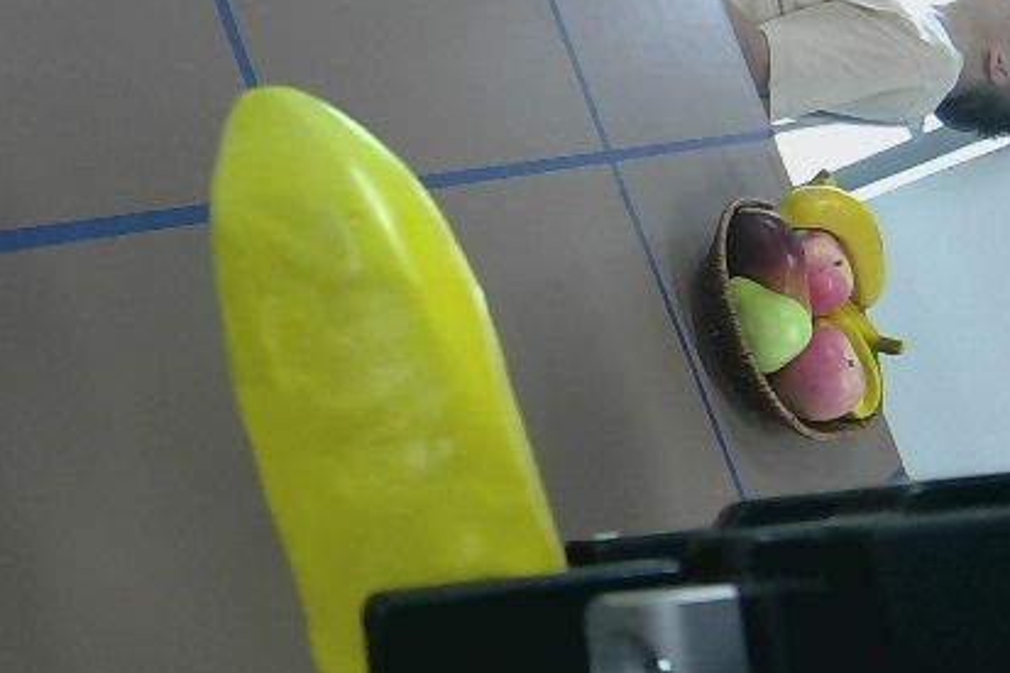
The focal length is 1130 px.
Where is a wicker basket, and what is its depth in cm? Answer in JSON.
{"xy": [717, 321], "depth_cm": 98.6}
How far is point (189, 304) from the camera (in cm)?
57.0
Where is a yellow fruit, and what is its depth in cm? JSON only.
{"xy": [375, 400], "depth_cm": 15.1}
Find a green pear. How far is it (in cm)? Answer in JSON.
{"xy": [776, 326], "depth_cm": 95.9}
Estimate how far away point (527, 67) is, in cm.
89.8
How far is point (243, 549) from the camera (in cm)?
55.0
